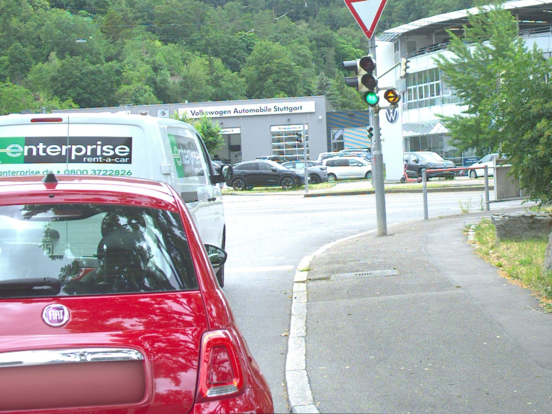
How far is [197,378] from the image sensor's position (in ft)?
13.7

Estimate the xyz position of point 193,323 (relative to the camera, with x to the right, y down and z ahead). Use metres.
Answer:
(-0.30, 0.42, 4.30)

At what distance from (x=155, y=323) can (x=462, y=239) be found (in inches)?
534

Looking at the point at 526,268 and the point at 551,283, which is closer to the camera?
the point at 551,283

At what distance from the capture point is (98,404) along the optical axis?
4015 millimetres

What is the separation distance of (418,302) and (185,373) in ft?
23.9

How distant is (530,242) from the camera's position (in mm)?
15387

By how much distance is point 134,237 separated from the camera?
16.4 ft

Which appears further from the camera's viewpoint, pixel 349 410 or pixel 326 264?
pixel 326 264

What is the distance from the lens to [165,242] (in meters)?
4.32

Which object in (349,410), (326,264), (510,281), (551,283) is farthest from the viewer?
(326,264)

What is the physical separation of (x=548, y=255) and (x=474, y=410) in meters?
7.60

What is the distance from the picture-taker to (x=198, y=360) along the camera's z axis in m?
4.21

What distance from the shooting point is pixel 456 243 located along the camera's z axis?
17117 mm

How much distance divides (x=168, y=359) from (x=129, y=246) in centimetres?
44

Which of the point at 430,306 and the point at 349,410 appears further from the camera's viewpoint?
the point at 430,306

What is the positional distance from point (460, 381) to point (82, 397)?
417cm

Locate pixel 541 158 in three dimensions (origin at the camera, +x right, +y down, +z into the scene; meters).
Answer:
(4.04, -0.74, 17.94)

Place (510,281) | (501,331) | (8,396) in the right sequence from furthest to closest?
(510,281) → (501,331) → (8,396)

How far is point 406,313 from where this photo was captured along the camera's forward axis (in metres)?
10.6

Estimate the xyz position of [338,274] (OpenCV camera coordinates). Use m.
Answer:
(0.75, 0.80, 14.10)

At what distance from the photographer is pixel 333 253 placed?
18.0m

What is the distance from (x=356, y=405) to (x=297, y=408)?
0.37 meters
